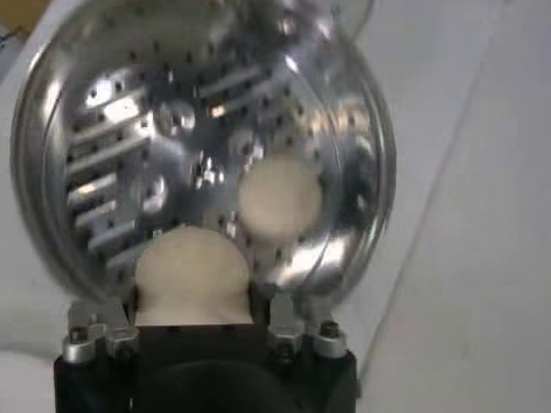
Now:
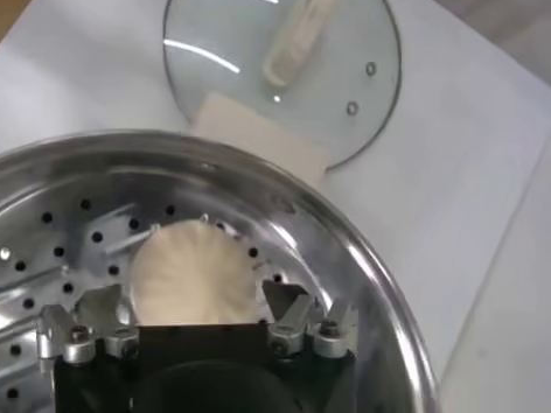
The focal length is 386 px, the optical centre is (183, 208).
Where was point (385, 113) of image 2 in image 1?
[365, 13]
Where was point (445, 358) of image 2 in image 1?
[429, 199]
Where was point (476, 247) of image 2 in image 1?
[448, 113]
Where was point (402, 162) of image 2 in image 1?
[382, 50]
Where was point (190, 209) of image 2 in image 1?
[227, 42]
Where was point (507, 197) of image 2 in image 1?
[471, 74]
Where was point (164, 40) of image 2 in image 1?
out of view
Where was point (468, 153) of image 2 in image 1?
[436, 41]
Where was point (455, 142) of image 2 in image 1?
[425, 33]
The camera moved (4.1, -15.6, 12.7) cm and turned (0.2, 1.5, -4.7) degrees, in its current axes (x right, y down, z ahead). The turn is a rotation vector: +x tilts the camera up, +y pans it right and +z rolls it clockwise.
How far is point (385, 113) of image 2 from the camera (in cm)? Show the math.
In image 1: (365, 13)
Lens distortion: small
Corrected for the turn = (365, 13) rotated by (-0.2, -1.5, 4.7) degrees = (368, 32)
Parallax in y = 32 - 113 = -81 px
Pixels from centre = 32 - 208 = -176 px
Depth = (focal length * move down - pixels from centre * move ahead) / parallax = (386 * (-15.6) - (-176) * 12.7) / (-81) = (-6021.6 - (-2235.2)) / (-81) = -3786.4 / (-81) = 46.7 cm
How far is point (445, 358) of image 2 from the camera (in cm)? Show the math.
In image 1: (429, 199)
Lens distortion: small
Corrected for the turn = (429, 199) rotated by (-0.2, -1.5, 4.7) degrees = (415, 220)
Parallax in y = 220 - 358 = -138 px
Pixels from centre = 220 - 208 = 12 px
Depth = (focal length * move down - pixels from centre * move ahead) / parallax = (386 * (-15.6) - 12 * 12.7) / (-138) = (-6021.6 - 152.4) / (-138) = -6174 / (-138) = 44.7 cm
